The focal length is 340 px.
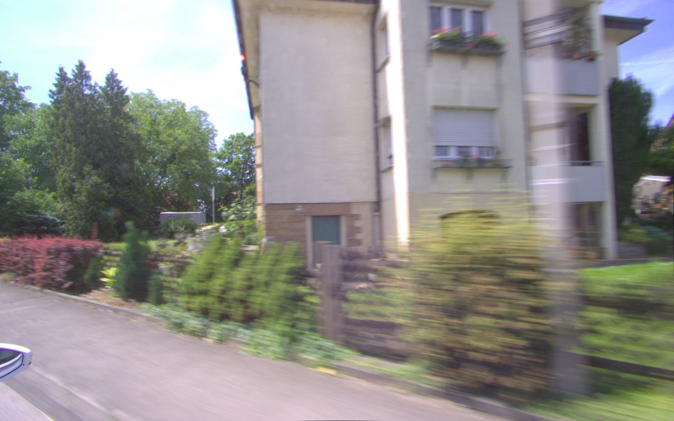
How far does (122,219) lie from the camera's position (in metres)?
22.2

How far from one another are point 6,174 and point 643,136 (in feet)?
75.7

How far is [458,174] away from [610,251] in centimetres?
537

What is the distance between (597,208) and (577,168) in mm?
1558

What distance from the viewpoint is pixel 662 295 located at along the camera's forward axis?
564 centimetres

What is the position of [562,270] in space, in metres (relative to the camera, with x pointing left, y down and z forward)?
(-1.53, 0.35, 2.35)

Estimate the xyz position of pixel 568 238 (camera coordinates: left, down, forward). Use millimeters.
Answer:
(-1584, 141, 2366)

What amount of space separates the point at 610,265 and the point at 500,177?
3.83 m

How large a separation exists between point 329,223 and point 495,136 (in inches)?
215

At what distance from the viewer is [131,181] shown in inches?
913

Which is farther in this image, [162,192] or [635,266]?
[162,192]

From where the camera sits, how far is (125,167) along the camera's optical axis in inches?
928

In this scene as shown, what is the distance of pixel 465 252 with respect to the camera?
2.72m

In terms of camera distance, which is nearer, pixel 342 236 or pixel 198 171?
pixel 342 236

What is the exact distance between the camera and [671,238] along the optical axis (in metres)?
10.8

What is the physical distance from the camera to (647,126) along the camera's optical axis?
430 inches

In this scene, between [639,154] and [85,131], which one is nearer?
[639,154]

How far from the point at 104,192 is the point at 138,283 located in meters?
17.7

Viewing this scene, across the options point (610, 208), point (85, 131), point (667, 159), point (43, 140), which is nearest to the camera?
point (610, 208)

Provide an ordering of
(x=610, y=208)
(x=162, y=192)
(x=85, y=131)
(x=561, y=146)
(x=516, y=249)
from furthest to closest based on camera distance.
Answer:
(x=162, y=192)
(x=85, y=131)
(x=610, y=208)
(x=516, y=249)
(x=561, y=146)

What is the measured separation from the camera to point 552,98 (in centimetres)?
244

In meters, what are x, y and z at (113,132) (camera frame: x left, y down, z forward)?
(14.52, -5.27, 22.33)

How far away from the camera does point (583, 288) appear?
654 centimetres
